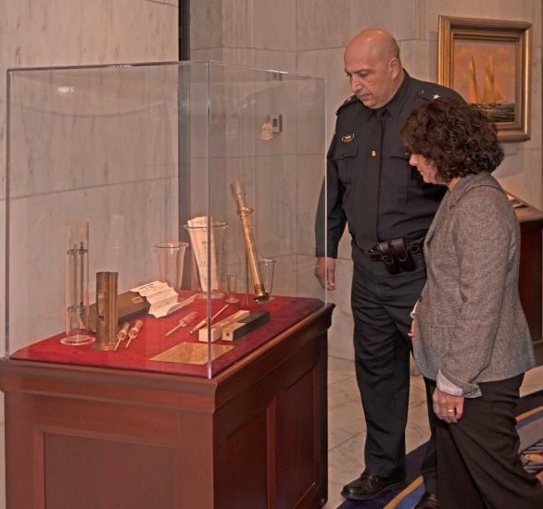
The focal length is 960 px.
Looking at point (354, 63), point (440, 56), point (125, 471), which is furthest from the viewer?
point (440, 56)

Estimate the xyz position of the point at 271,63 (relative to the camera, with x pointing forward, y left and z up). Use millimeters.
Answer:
(6888, -3, 1382)

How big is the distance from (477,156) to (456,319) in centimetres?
52

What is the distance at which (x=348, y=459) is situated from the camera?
15.9ft

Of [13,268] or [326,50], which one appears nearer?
[13,268]

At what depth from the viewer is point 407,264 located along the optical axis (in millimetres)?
3924

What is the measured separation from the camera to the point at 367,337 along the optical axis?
4159 mm

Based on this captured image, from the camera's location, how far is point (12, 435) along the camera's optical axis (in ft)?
9.67

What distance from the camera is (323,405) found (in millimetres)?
3878

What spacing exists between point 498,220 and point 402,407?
1.53 meters

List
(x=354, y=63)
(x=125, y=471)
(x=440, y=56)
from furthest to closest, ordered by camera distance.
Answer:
(x=440, y=56)
(x=354, y=63)
(x=125, y=471)

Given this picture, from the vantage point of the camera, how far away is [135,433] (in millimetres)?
2788

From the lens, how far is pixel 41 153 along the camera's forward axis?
2889 mm

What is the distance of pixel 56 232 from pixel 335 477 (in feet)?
7.37

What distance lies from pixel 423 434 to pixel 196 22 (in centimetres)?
325

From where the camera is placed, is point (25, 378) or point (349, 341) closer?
point (25, 378)

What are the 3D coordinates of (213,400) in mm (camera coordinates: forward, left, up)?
(2671, 162, -408)

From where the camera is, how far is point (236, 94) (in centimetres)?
284

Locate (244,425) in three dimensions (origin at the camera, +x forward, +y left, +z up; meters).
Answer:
(2.98, 0.09, -0.53)

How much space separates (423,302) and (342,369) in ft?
11.7

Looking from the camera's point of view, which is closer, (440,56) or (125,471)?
(125,471)

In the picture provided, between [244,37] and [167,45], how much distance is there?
9.56 ft

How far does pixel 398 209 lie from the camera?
3.94 meters
